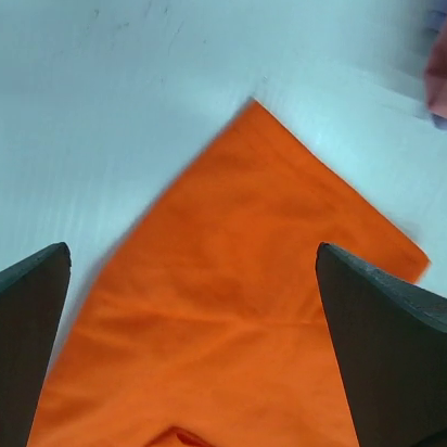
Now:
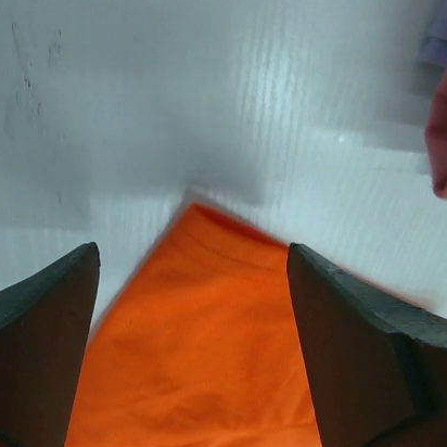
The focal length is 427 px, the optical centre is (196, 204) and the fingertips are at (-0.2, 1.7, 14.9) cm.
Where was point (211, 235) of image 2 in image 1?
[265, 127]
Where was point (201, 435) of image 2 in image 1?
[221, 317]
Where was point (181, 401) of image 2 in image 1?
[210, 279]
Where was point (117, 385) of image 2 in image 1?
[167, 247]
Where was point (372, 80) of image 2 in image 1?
[388, 36]
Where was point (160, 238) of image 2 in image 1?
[226, 124]
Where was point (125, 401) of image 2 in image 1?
[170, 263]
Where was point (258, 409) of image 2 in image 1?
[269, 303]
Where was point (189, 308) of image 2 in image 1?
[234, 192]
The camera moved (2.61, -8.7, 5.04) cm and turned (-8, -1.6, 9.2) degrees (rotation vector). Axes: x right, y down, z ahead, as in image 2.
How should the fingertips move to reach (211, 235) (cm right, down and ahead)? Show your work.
Same point in image 1: (265, 127)
Lens distortion: small
Without the rotation = (265, 127) rotated by (8, 1.6, -9.2) degrees = (261, 52)
Shift in y = 52 - 235 = -183 px
Pixels from centre = 52 - 204 = -152 px
Depth = (focal length × move down - pixels from centre × move ahead) / shift = (427 × (-8.7) - (-152) × 5.04) / (-183) = (-3714.9 - (-766.08)) / (-183) = -2948.82 / (-183) = 16.1 cm
Right of the camera = (x - centre x) × depth / focal length = (211 - 196) × 16.1 / 427 = 0.6 cm
Down from the camera = (y - centre y) × depth / focal length = (235 - 204) × 16.1 / 427 = 1.2 cm
Offset = (right, down, depth) - fingertips = (0.6, 1.2, 16.1) - (-0.2, 1.7, 14.9) = (0.8, -0.5, 1.2) cm
Would closing now pinch that exact spot? maybe
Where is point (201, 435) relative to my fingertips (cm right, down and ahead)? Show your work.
Same point in image 1: (221, 317)
Lens distortion: small
Without the rotation = (221, 317) rotated by (8, 1.6, -9.2) degrees = (245, 249)
Shift in y = 249 - 435 = -186 px
Pixels from centre = 249 - 204 = 45 px
Depth = (focal length × move down - pixels from centre × move ahead) / shift = (427 × (-8.7) - 45 × 5.04) / (-186) = (-3714.9 - 226.8) / (-186) = -3941.7 / (-186) = 21.2 cm
Right of the camera = (x - centre x) × depth / focal length = (201 - 196) × 21.2 / 427 = 0.2 cm
Down from the camera = (y - centre y) × depth / focal length = (435 - 204) × 21.2 / 427 = 11.5 cm
Offset = (right, down, depth) - fingertips = (0.2, 11.5, 21.2) - (-0.2, 1.7, 14.9) = (0.4, 9.8, 6.3) cm
Would closing now pinch that exact spot? no
